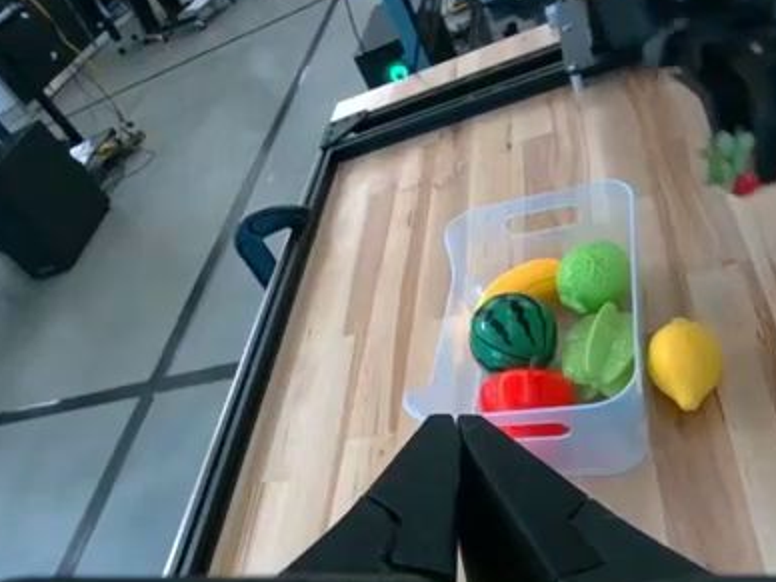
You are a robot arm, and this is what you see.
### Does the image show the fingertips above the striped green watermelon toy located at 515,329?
No.

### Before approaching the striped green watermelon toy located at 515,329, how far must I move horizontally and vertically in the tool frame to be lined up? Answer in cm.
Shift 6.0 cm right and 8.8 cm down.

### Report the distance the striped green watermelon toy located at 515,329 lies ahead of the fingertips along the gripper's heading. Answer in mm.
Close to 312 mm.

